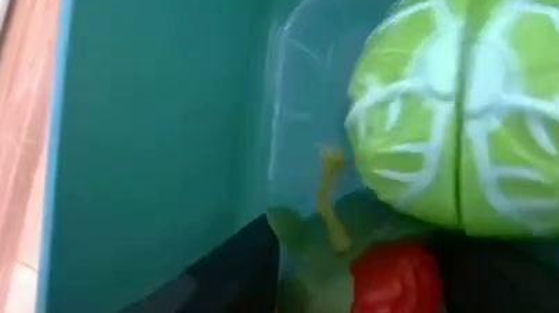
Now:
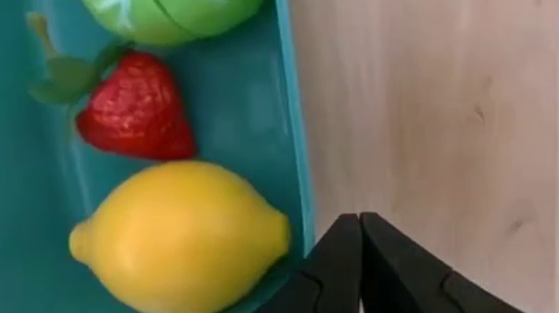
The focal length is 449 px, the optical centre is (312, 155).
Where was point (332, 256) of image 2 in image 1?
on the gripper
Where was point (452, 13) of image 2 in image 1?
out of view
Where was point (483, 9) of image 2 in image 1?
out of view
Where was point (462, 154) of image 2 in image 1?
out of view
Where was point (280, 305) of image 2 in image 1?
on the gripper
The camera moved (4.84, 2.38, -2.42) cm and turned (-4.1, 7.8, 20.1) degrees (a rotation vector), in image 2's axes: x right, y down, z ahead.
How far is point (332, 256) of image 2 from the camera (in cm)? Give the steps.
Same point in image 1: it moves with the camera, so can't triangulate
Estimated depth ≈ 7.8 cm
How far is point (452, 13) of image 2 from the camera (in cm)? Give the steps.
Same point in image 1: out of view, so can't triangulate
Estimated depth ≈ 12.8 cm
